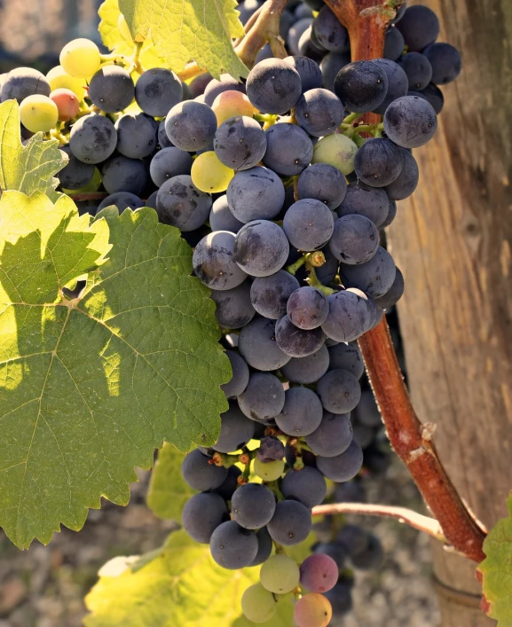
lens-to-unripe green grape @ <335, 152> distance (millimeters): 262
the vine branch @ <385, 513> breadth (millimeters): 3
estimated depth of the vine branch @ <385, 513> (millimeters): 334
